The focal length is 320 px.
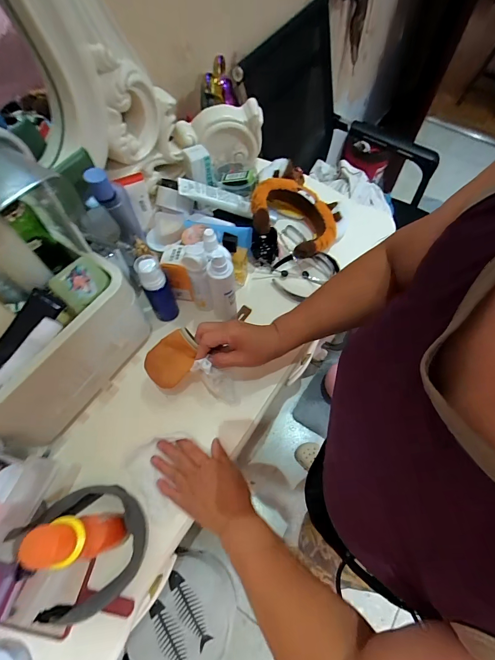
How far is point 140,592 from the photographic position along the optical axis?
39.5 centimetres

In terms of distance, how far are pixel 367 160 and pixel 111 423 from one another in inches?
73.18

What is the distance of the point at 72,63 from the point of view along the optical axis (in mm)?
460

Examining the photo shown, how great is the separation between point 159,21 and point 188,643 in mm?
1375

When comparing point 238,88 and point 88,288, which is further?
point 238,88

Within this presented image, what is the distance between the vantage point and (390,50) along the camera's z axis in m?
1.871

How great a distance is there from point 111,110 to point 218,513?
613 mm

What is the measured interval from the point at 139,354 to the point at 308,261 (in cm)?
36.9

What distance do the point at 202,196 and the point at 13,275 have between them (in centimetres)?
34.2

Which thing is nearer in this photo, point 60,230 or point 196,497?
point 196,497

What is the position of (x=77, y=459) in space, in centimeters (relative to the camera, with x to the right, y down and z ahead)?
(-25.7, 19.9, 48.1)

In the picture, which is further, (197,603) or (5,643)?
(197,603)

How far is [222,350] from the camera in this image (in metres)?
0.476

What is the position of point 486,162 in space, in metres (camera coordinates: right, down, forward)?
(1.549, -1.078, 2.063)

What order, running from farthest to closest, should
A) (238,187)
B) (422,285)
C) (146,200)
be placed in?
(238,187) → (146,200) → (422,285)

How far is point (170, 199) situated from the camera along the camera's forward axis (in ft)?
2.131

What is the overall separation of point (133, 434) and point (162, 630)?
2.099ft

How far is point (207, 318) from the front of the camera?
1.952 feet

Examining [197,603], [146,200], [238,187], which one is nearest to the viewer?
[146,200]

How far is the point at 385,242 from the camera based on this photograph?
43.7 cm

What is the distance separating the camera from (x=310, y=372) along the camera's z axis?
1.319 m

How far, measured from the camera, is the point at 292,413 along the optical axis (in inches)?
49.94

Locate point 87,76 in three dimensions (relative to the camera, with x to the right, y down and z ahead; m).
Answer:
(-0.223, -0.352, 0.481)
